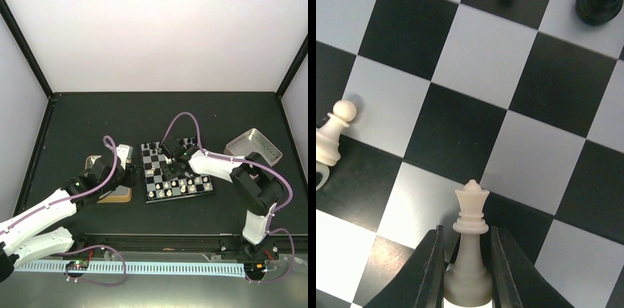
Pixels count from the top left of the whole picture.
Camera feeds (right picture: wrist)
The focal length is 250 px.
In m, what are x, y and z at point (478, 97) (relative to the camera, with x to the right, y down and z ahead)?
(0.003, -0.022, 0.096)

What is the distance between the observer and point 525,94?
9.6 cm

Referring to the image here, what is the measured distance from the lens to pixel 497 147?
9.7cm

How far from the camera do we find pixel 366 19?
9.6 cm

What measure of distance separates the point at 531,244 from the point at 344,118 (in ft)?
0.28

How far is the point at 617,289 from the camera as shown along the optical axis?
0.324ft

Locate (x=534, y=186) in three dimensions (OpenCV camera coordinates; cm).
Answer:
(2.5, 1.2, 9.7)

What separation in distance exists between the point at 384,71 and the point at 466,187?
0.06 meters

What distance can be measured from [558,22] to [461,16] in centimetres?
3.6

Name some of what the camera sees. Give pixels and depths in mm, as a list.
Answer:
- cream queen (470, 254): 87 mm

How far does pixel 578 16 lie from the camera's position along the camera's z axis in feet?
0.31

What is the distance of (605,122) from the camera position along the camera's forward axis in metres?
0.10

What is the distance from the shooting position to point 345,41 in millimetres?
97

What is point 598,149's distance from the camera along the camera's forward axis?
0.316 feet

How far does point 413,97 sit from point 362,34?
3.2 cm
